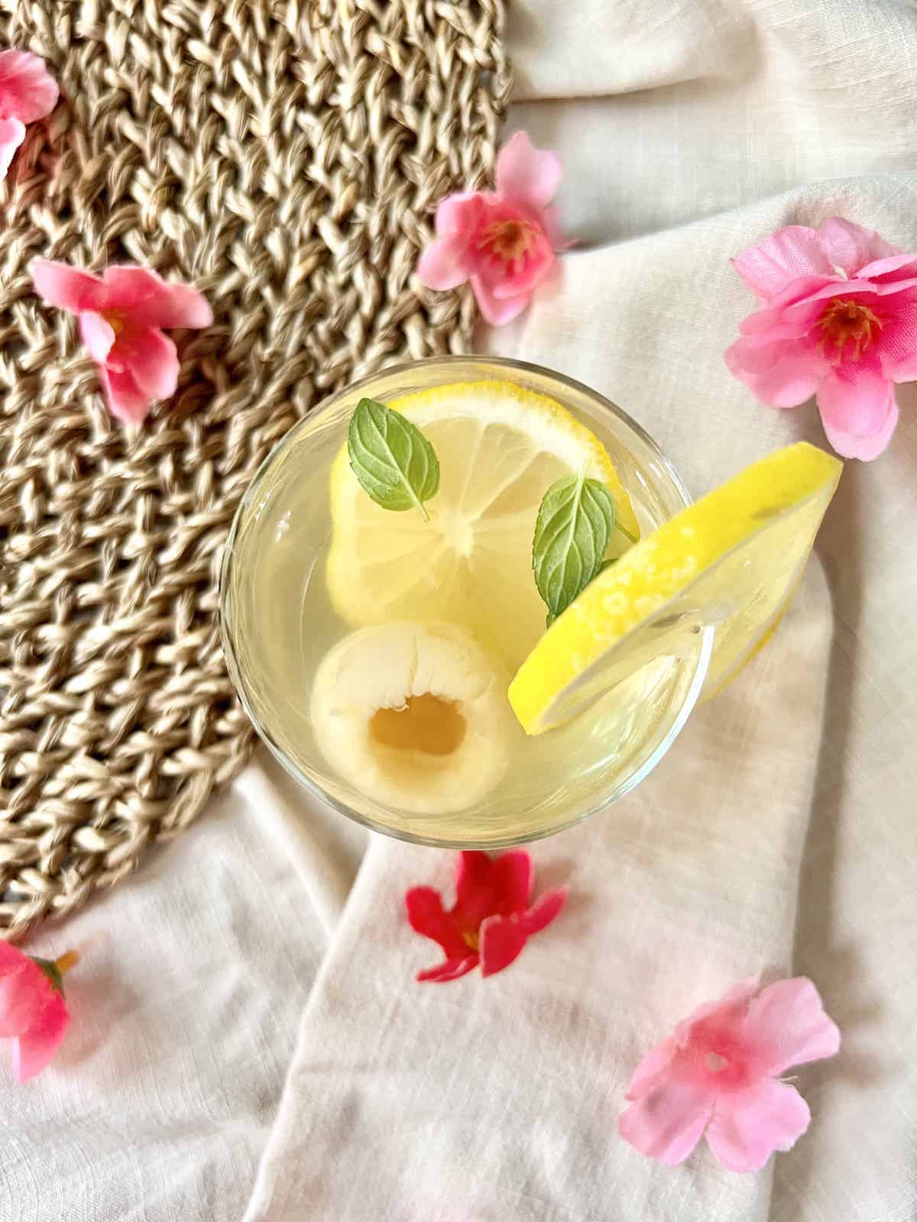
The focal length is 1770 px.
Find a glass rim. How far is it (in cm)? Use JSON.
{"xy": [236, 669], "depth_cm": 29.8}
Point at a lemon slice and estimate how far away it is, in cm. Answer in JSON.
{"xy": [685, 588], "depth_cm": 25.0}
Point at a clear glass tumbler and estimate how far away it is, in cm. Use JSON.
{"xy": [312, 625], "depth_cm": 30.3}
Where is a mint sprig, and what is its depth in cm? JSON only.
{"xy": [571, 539], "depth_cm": 27.7}
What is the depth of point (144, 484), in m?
0.316
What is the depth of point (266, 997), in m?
0.316
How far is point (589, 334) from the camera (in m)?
0.322
